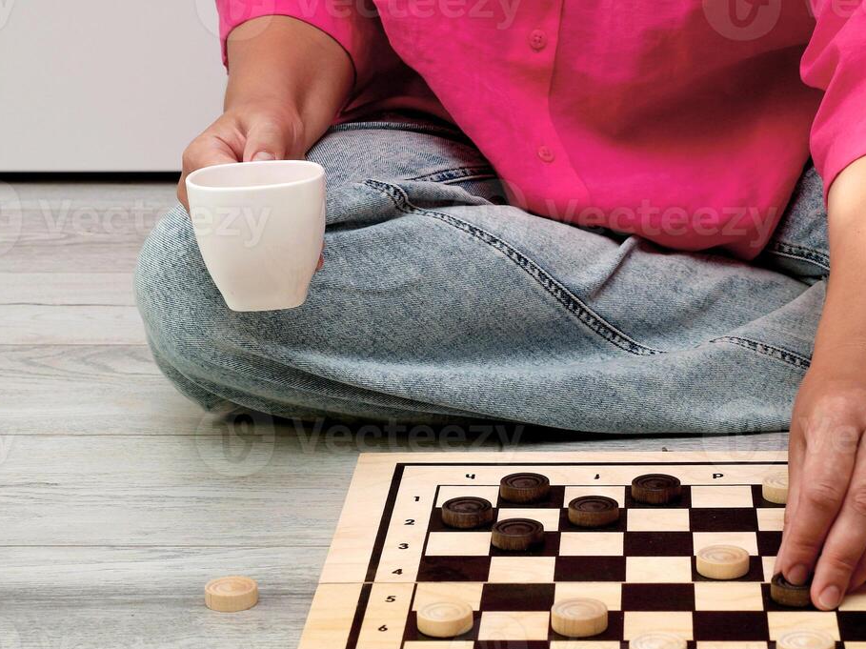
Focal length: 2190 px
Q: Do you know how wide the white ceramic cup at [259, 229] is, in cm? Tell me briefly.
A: Measured across, the white ceramic cup at [259, 229] comes to 7.4 cm.
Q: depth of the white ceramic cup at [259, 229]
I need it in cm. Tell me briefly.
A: The camera is separated from the white ceramic cup at [259, 229] by 121.3 cm.
